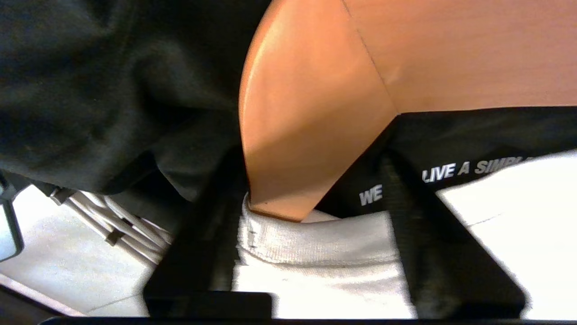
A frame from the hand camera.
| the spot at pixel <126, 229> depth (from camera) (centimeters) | 15.4 |
